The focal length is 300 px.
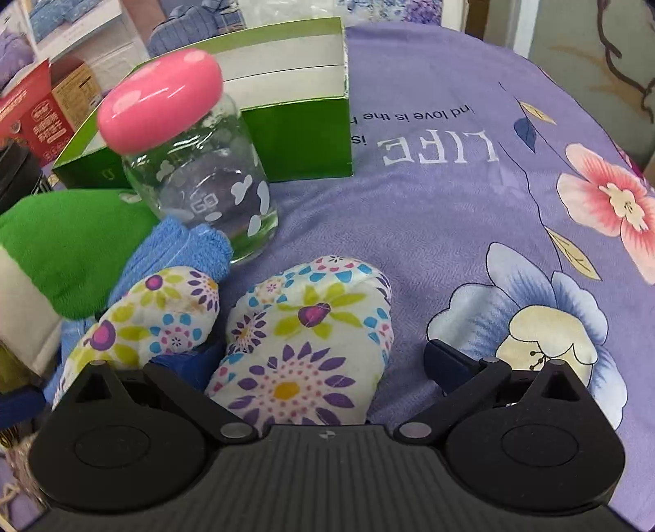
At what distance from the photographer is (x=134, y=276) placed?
0.121 metres

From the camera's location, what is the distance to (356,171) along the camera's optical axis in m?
0.214

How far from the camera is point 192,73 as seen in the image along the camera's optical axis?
0.324ft

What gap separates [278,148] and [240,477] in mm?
188

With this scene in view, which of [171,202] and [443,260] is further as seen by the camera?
[443,260]

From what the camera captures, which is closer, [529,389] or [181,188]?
[529,389]

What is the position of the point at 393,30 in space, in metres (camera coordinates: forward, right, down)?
(0.332, 0.093, -0.337)

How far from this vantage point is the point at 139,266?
0.124 metres

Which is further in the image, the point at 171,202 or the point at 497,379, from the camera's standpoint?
the point at 171,202

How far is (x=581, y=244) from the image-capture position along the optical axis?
6.77 inches

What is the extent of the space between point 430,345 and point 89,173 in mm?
286

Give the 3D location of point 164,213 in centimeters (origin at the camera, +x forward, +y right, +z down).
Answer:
(14.3, -8.6, -2.8)

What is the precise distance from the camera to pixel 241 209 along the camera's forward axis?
15.8cm

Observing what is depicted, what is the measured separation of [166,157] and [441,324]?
158 millimetres

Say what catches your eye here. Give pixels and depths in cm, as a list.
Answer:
- purple bedsheet (449, 205): 19.4 cm
- blue cloth (181, 250): 13.3 cm

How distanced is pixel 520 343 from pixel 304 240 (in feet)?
0.460

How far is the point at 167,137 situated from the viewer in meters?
0.107

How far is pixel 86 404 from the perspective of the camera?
0.051 meters
